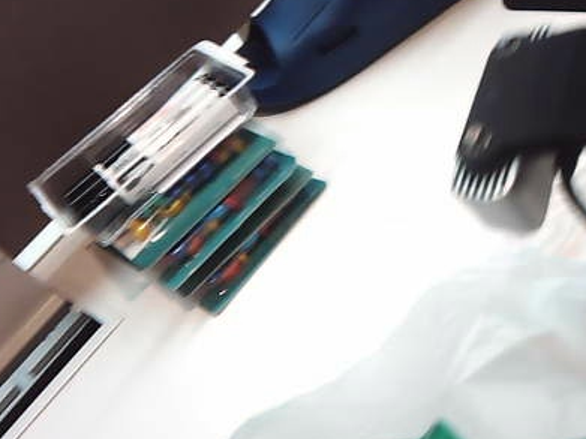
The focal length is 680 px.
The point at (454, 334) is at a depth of 14.3 in.
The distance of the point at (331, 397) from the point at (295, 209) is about 6.6 in.
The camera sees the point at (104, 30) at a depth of 24.1 in.
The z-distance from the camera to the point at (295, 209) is 19.9 in.
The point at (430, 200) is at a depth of 17.4 in.
